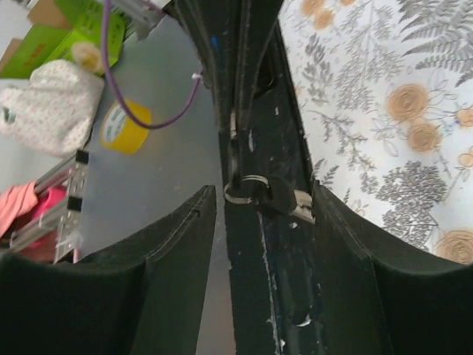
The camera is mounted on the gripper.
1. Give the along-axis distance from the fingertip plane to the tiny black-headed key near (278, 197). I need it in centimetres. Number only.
1.3
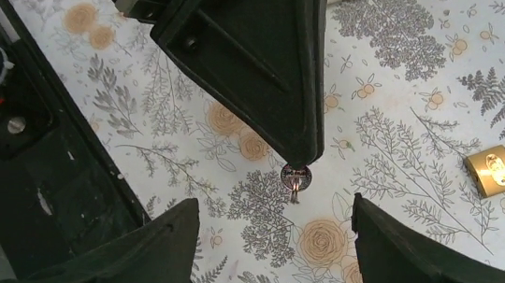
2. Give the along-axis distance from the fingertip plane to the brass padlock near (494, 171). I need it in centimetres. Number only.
10.1
